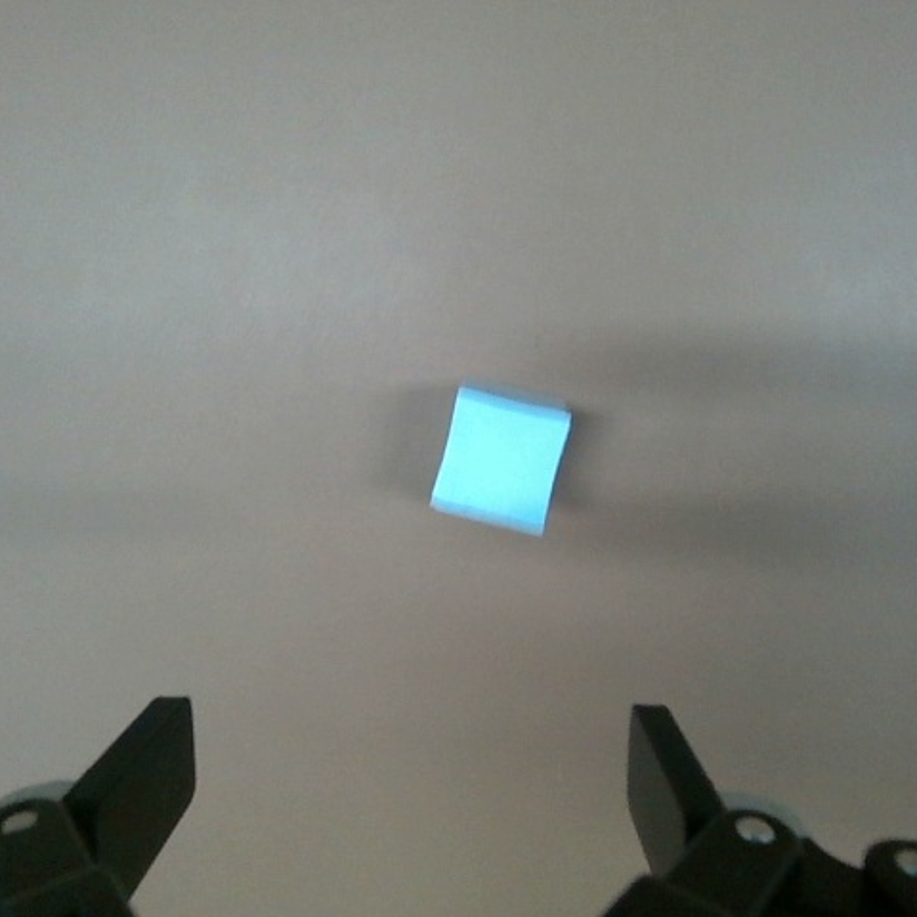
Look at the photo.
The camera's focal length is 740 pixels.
Query: What width must the gripper clear to close on the light blue block seen at (505, 440)?
A: 11 cm B: 3 cm C: 5 cm
Result: C
